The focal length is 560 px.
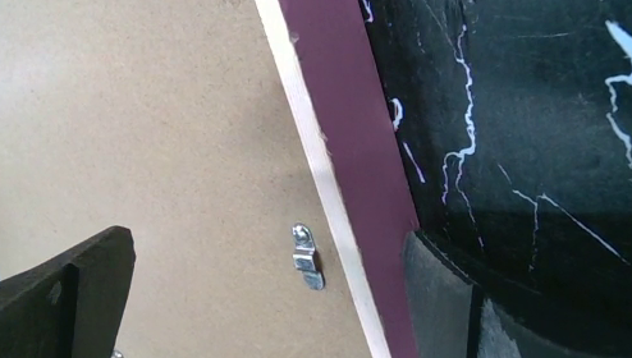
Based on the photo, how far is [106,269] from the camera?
12.8 centimetres

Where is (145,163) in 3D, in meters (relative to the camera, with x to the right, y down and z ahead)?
(-0.069, -0.007, 0.221)

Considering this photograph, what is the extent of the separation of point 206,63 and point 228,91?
1.2 cm

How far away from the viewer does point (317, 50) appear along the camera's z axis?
5.20 inches

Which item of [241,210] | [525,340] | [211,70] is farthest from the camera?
[241,210]

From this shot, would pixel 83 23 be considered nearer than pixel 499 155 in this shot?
No

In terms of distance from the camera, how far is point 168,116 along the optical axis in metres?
0.197

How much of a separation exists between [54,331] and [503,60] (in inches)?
3.73

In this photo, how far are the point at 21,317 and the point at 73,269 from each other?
0.022 m

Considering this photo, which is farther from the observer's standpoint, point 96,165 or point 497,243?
point 96,165

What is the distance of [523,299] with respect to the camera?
0.093 metres

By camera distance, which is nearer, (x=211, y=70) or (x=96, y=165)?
(x=211, y=70)

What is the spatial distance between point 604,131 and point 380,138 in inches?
2.49

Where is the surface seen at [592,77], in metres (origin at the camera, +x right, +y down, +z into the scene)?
(0.042, -0.016, 0.086)

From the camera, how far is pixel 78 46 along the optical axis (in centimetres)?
21.7

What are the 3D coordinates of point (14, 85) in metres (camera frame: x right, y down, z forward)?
(-0.152, -0.048, 0.272)

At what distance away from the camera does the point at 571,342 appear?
7.0 centimetres

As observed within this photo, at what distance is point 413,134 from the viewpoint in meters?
0.138

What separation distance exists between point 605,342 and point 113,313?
4.18 inches

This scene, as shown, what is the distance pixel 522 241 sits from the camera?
11.9 centimetres

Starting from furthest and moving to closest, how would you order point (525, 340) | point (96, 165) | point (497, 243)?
point (96, 165), point (497, 243), point (525, 340)

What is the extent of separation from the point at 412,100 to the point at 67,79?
0.551 ft

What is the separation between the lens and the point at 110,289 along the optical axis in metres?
0.131
